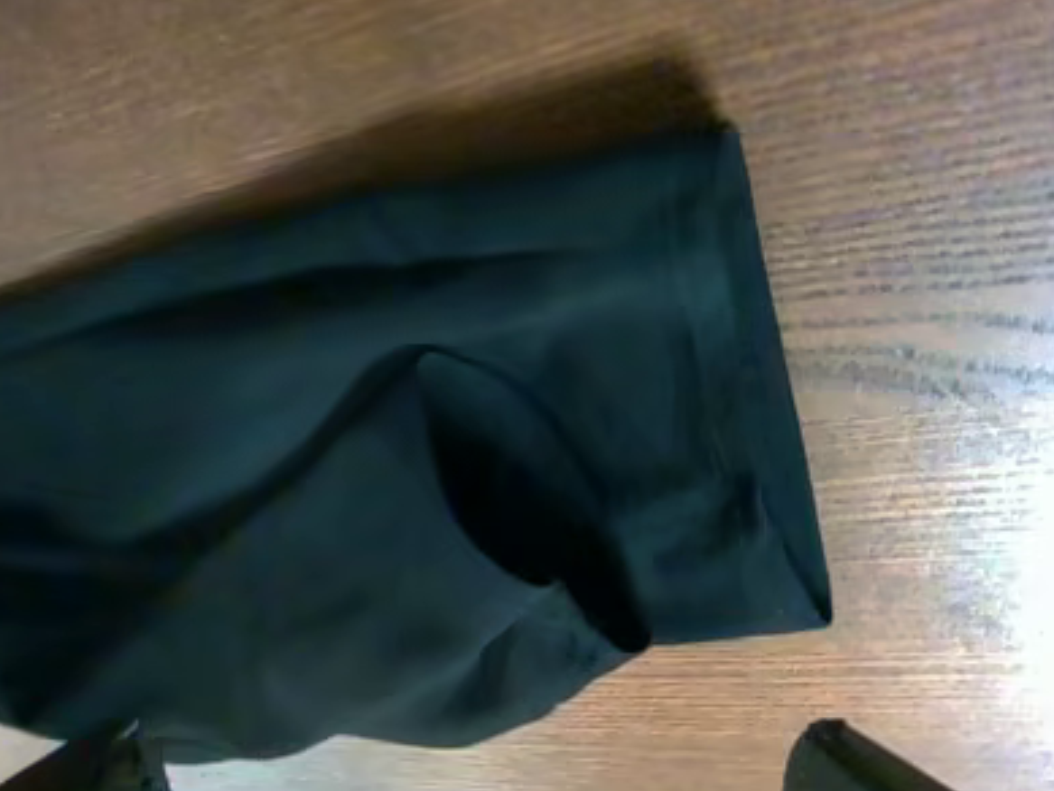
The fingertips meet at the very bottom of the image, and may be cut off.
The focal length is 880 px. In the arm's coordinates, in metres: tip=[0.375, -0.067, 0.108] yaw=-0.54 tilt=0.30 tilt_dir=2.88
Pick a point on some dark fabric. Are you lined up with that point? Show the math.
Dark fabric: at (302, 486)
Spot straight below the gripper: (623, 361)
Error right in the picture ≈ -0.079 m
Error up in the picture ≈ -0.044 m
Picture right, in the arm's axes = (cos(yaw), sin(yaw)) = (cos(-0.54), sin(-0.54)) = (0.858, -0.514)
Picture up, in the arm's axes = (-sin(yaw), cos(yaw)) = (0.514, 0.858)
Move = error right × picture right + error up × picture up = -0.079 × (0.858, -0.514) + (-0.044) × (0.514, 0.858) = (-0.090, 0.003) m
Target = tip + move = (0.375, -0.067) + (-0.090, 0.003) = (0.285, -0.064) m
Distance to move = √((-0.090)² + 0.003²) = 0.090 m
Lined up (within 0.02 m)? 0.090 ≥ 0.02, so no
